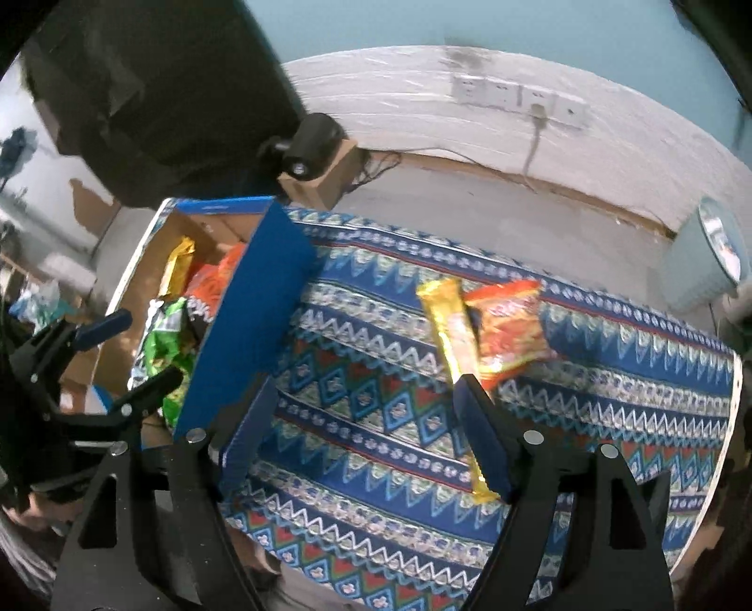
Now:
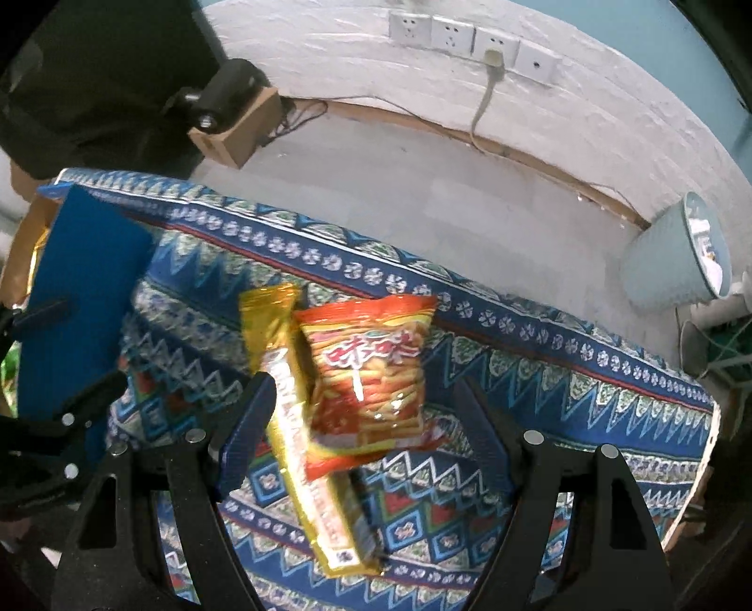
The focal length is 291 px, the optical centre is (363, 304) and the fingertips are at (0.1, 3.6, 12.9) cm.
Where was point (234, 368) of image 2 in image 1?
[411, 338]
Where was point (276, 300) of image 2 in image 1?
[449, 288]
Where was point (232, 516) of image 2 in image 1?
[397, 464]
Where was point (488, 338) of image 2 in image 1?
[570, 304]
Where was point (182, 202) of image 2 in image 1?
[349, 228]
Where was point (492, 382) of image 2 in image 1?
[575, 332]
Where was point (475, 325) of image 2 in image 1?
[562, 297]
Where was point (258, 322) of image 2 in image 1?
[439, 300]
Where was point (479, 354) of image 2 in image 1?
[565, 315]
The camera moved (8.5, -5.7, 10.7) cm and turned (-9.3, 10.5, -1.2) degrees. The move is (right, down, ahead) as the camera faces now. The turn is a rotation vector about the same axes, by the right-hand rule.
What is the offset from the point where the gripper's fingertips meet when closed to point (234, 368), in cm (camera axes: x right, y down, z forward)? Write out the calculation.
In image 1: (411, 338)
Lens distortion: too large to triangulate
Depth ≈ 18.9 cm
Right of the camera ≈ -9.2 cm
Down from the camera ≈ 4.6 cm
From the fingertips = (right, down, depth) - fingertips = (-9.2, 4.6, 18.9) - (0.1, 3.6, 12.9) = (-9.3, 1.0, 6.0) cm
Between the fingers? no
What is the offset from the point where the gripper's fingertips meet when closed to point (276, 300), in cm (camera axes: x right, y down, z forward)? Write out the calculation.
In image 1: (449, 288)
Lens distortion: small
Without the rotation = (449, 288) rotated by (9.3, -10.5, 1.2) degrees = (395, 242)
Disparity in x = 395 - 276 = 119 px
Pixels from centre = 395 - 363 = 32 px
Depth = (focal length × move right - pixels from centre × move ahead) / disparity = (291 × 8.5 - 32 × 10.7) / 119 = (2473.5 - 342.4) / 119 = 2131.1 / 119 = 17.9 cm
Right of the camera ≈ -5.5 cm
Down from the camera ≈ -0.2 cm
From the fingertips = (right, down, depth) - fingertips = (-5.5, -0.2, 17.9) - (0.1, 3.6, 12.9) = (-5.6, -3.8, 5.0) cm
Between the fingers? no
